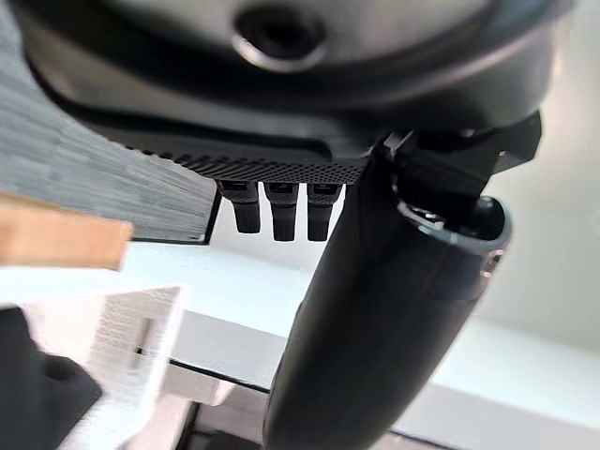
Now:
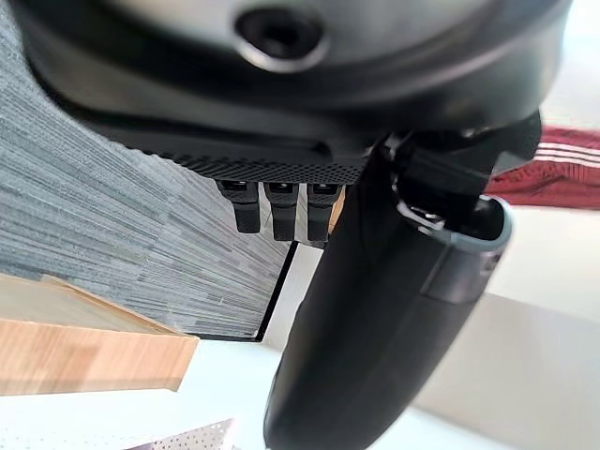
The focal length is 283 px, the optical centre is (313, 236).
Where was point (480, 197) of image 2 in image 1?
on the gripper
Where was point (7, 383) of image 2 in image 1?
out of view
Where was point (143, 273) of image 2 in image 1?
[55, 171]
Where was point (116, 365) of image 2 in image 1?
[42, 244]
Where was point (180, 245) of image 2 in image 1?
[93, 141]
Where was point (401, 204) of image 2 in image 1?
on the gripper
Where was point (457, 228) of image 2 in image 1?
on the gripper
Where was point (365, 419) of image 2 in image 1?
on the gripper
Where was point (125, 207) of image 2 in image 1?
[11, 93]
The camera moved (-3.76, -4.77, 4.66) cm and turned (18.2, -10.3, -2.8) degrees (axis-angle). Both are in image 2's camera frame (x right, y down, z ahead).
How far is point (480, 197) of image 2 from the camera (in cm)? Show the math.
Same point in image 1: it moves with the camera, so can't triangulate
Estimated depth ≈ 6.2 cm
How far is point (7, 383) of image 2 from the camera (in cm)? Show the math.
Same point in image 1: out of view, so can't triangulate
Estimated depth ≈ 27.5 cm
